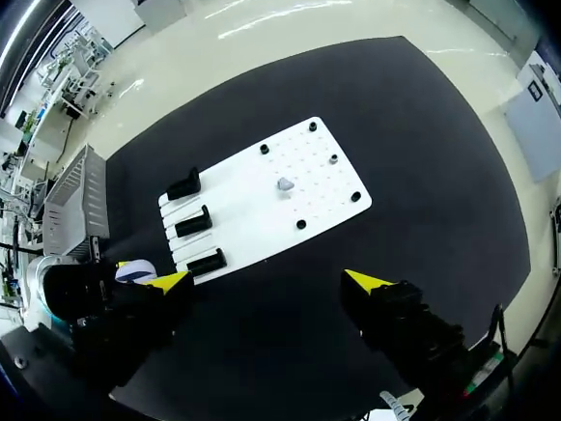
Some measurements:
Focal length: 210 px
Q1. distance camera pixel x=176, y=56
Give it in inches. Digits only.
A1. 15.6

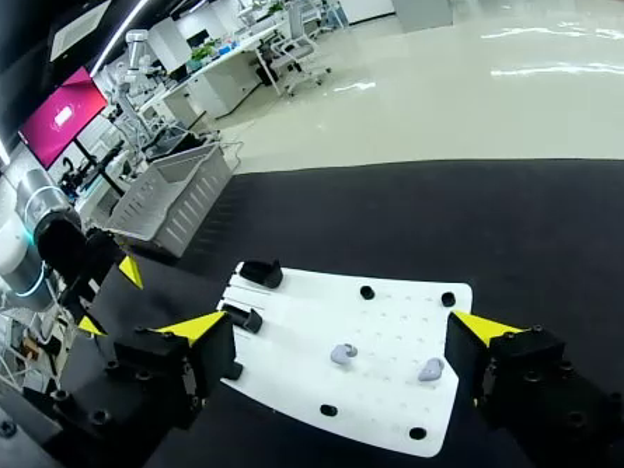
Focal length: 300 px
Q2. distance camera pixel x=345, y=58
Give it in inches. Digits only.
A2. 126.4

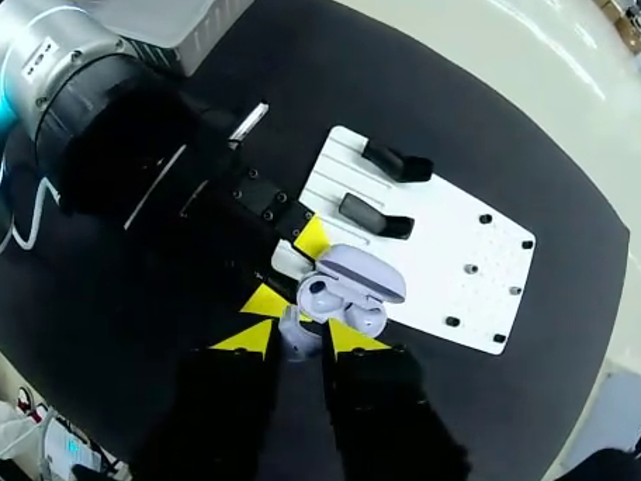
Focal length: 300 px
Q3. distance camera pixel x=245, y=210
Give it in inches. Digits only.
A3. 6.1

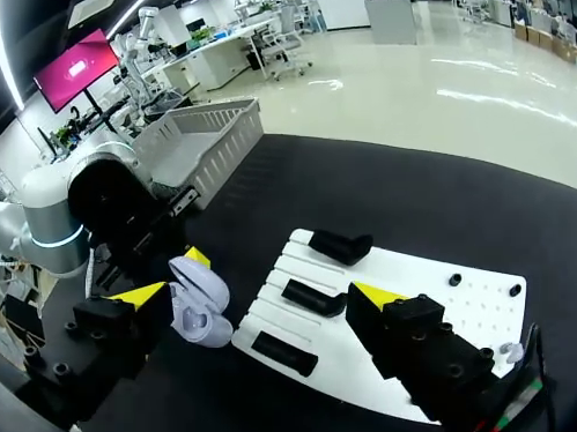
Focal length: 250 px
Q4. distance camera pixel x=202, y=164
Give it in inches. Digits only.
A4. 14.2

